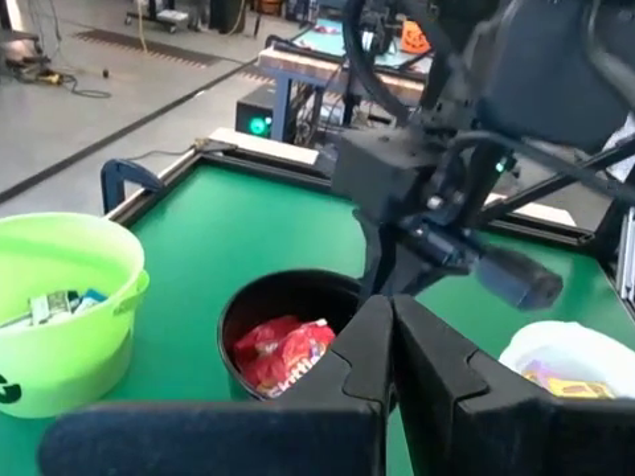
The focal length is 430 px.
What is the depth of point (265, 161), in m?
0.799
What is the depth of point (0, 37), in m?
3.584
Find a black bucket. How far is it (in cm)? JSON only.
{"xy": [312, 295], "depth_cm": 38.3}
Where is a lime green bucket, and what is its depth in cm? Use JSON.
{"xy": [44, 368], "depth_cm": 30.4}
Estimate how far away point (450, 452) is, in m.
0.063
